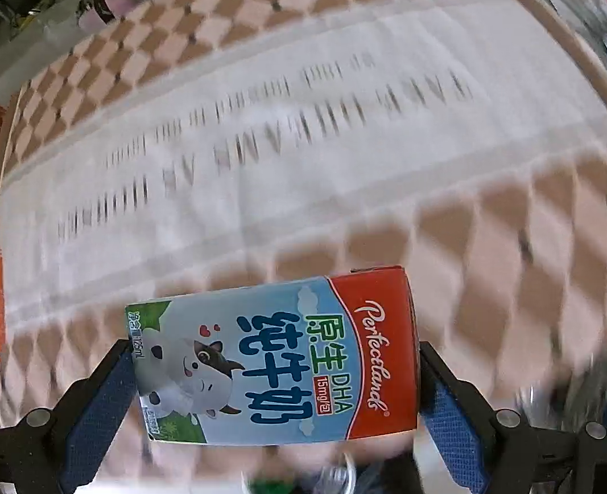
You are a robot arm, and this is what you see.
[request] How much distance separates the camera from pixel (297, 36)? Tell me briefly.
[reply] The distance between the lens and pixel (297, 36) is 34.1cm.
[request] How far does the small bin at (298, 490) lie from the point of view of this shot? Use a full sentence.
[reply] Along the camera's viewing axis, the small bin at (298, 490) is 65.2cm out.
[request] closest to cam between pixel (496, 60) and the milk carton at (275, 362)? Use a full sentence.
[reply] Measured from the camera, the closer of pixel (496, 60) and the milk carton at (275, 362) is the milk carton at (275, 362).
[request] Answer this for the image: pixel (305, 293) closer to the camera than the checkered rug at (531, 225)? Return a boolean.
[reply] true
